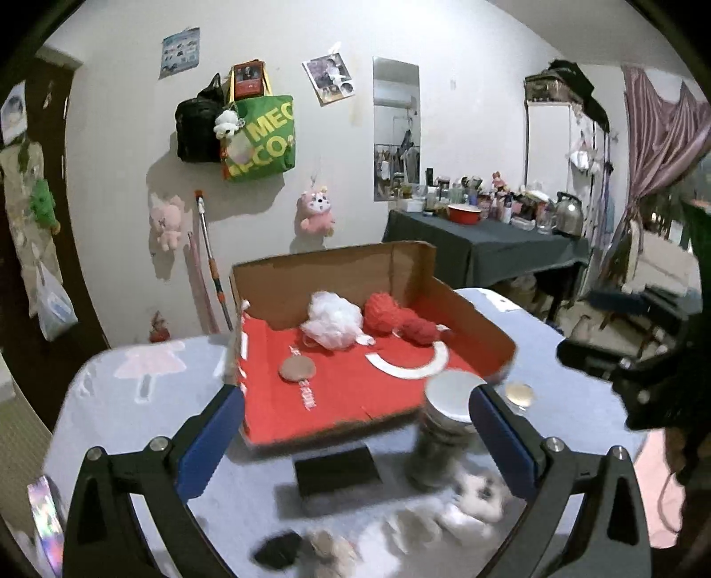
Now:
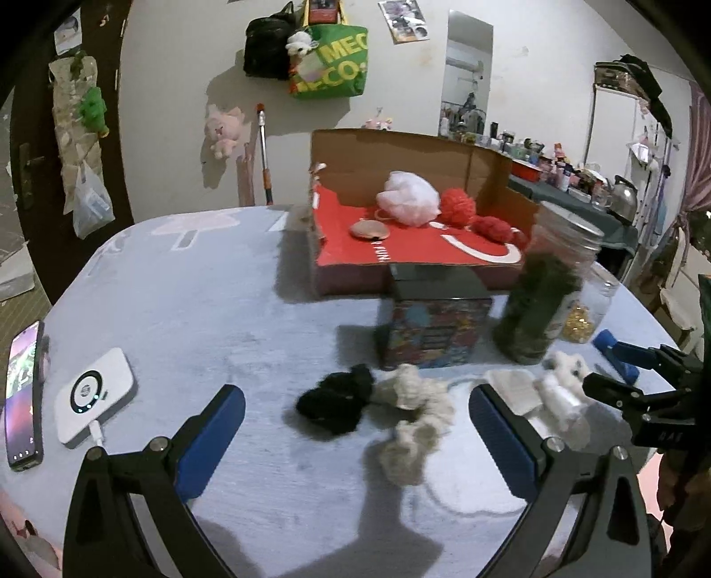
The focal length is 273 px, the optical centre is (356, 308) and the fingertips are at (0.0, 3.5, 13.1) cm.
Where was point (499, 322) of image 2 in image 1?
[410, 456]
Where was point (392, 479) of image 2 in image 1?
out of view
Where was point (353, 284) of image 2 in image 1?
[283, 444]
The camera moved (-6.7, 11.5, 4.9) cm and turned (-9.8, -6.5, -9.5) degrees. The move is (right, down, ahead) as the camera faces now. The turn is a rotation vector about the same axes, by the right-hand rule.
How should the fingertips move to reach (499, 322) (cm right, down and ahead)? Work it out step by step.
Same point in image 1: (410, 456)
Lens distortion: too large to triangulate
Depth by eye ≈ 22.1 cm
Right of the camera ≈ 12.8 cm
Down from the camera ≈ 1.3 cm
Offset = (right, down, depth) - fingertips = (12.8, 1.3, 22.1) - (0.0, 3.5, 13.1) = (12.8, -2.2, 9.0) cm
Is that point where the fingertips would close? no
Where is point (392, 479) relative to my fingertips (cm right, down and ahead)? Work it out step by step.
Same point in image 1: out of view, so can't triangulate
Depth by eye ≈ 12.2 cm
Right of the camera ≈ 1.9 cm
Down from the camera ≈ 8.9 cm
Offset = (right, down, depth) - fingertips = (1.9, 8.9, 12.2) - (0.0, 3.5, 13.1) = (1.9, 5.4, -0.9) cm
Is that point where the fingertips would close? no
